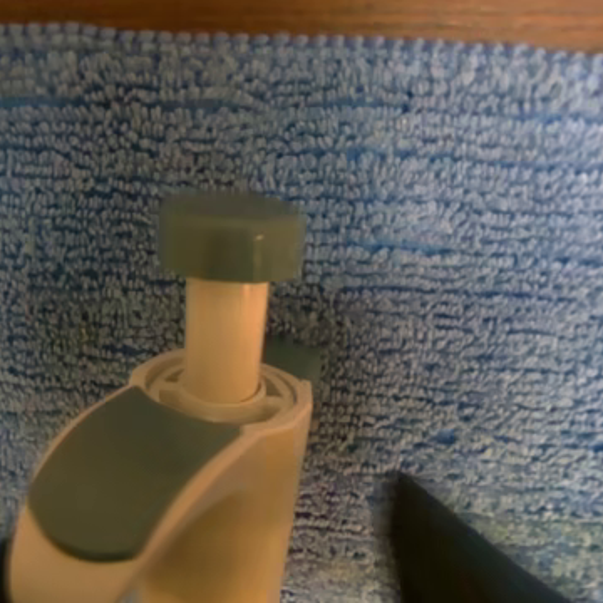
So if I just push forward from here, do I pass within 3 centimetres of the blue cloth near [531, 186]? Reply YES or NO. NO
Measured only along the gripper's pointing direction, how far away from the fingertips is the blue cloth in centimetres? That'd be 1.9 centimetres.
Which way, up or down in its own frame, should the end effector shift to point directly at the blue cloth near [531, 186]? Move the gripper up.
